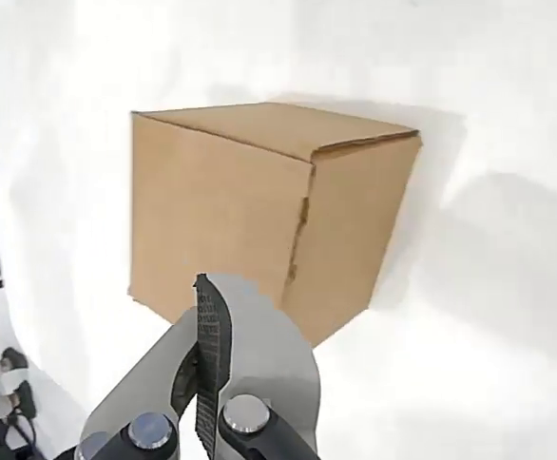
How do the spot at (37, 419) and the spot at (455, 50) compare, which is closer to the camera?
the spot at (455, 50)
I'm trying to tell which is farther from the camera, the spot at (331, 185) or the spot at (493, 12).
the spot at (493, 12)
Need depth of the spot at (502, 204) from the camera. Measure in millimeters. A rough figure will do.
roughly 180 mm
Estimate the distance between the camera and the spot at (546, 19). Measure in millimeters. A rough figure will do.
roughly 161 mm
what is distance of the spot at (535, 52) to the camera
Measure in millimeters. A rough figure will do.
roughly 164 mm
